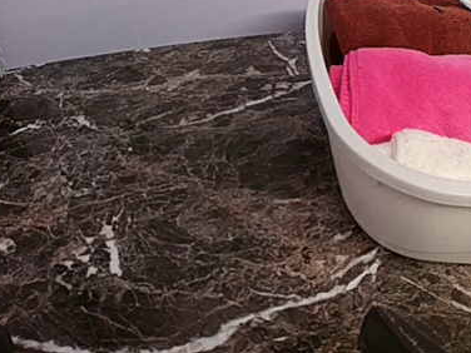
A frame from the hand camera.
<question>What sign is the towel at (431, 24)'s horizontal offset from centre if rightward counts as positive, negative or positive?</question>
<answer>Positive</answer>
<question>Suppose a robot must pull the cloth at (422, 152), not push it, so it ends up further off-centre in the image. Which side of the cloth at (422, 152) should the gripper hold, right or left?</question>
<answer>Right</answer>
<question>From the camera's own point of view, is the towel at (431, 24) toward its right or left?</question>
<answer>Right</answer>
